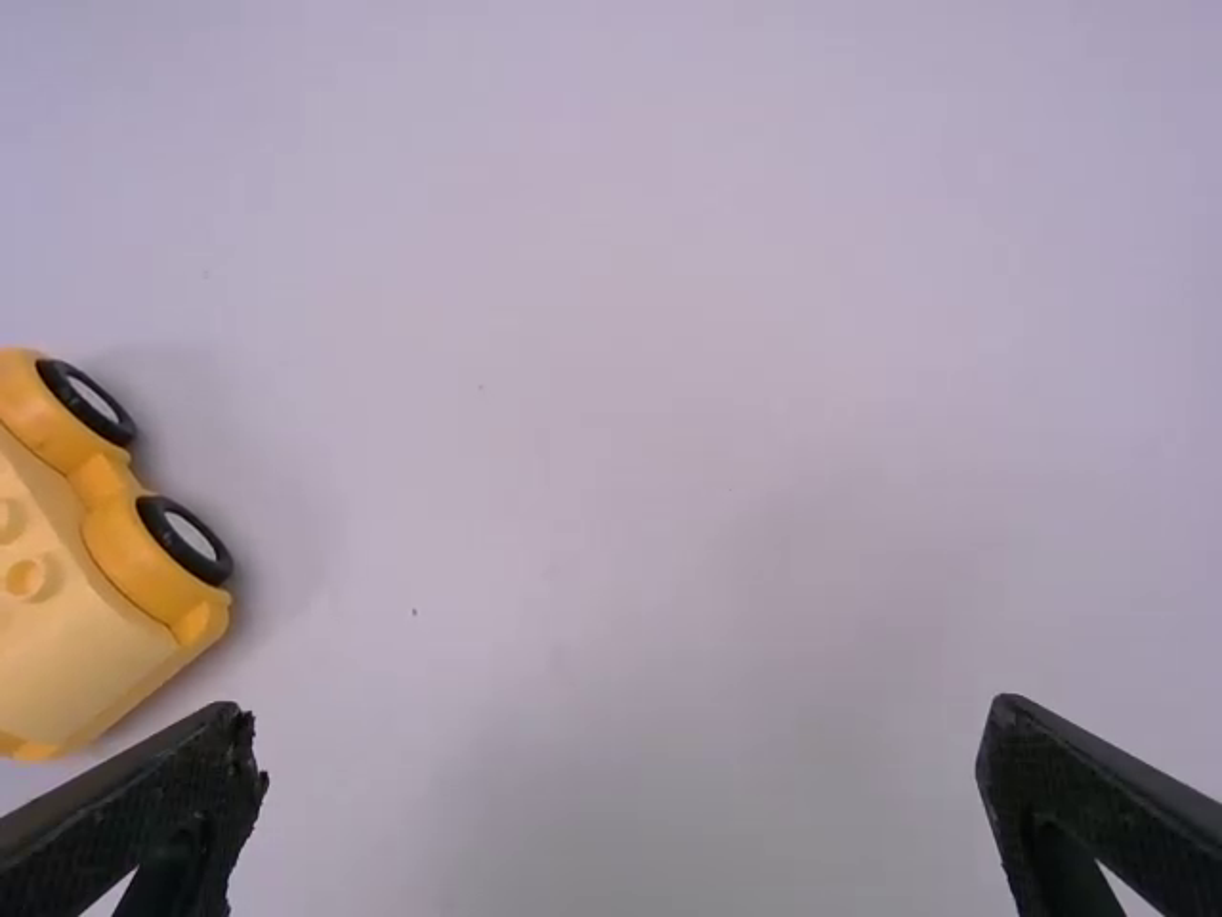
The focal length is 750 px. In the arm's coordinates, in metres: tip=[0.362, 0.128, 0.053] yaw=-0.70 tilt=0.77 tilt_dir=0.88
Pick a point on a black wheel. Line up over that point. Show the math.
Black wheel: pixel (79, 392)
Where the gripper would land: (621, 727)
Offset right in the picture ≈ -0.132 m
Offset up in the picture ≈ 0.078 m
Picture right, in the arm's axes = (cos(yaw), sin(yaw)) = (cos(-0.70), sin(-0.70)) = (0.765, -0.644)
Picture up, in the arm's axes = (-sin(yaw), cos(yaw)) = (0.644, 0.765)
Move = offset right × picture right + offset up × picture up = -0.132 × (0.765, -0.644) + 0.078 × (0.644, 0.765) = (-0.051, 0.145) m
Target = tip + move = (0.362, 0.128) + (-0.051, 0.145) = (0.311, 0.273) m
Distance to move = √((-0.051)² + 0.145²) = 0.154 m
Lined up before moving (within 0.02 m)? 0.154 ≥ 0.02, so no
